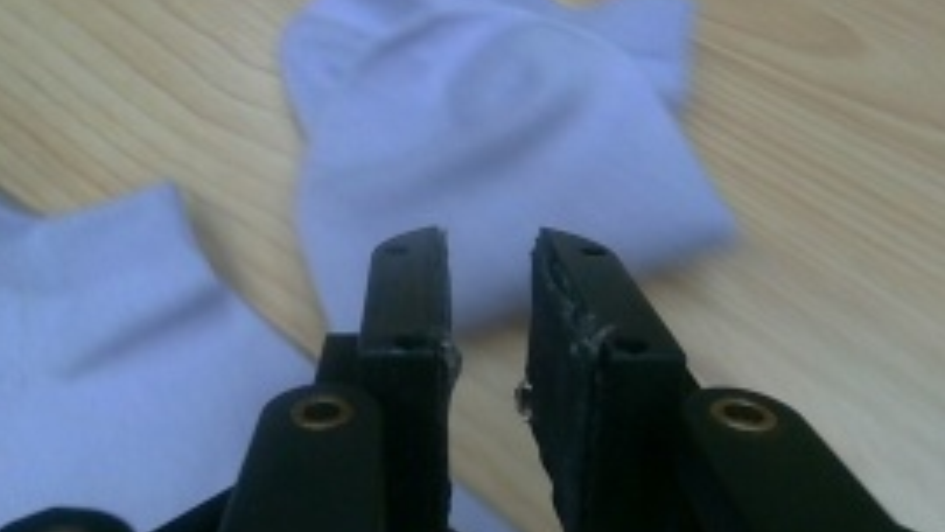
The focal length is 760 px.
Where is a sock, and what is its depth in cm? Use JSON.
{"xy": [488, 99], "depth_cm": 16.8}
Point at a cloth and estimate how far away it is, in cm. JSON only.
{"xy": [40, 372], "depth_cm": 16.2}
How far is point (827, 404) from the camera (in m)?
0.16
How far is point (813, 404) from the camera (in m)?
0.16
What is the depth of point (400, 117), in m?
0.17
